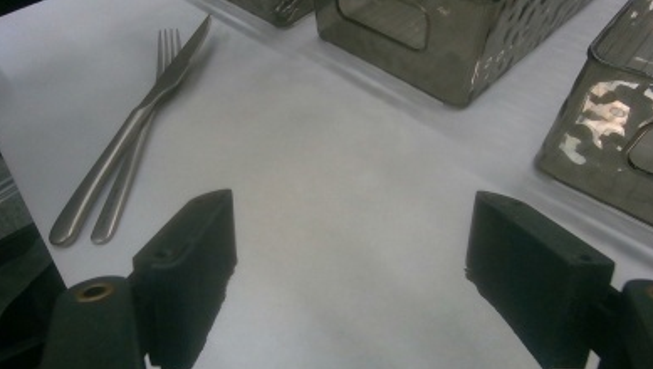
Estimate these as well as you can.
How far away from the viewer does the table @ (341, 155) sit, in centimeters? Approximately 23.9 centimeters.
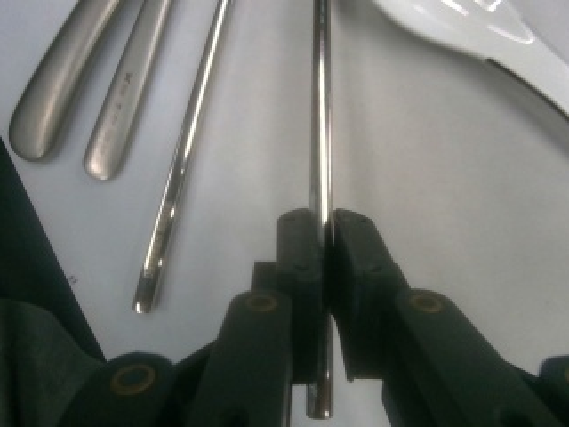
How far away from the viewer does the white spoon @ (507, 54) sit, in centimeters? Approximately 12.9 centimeters.
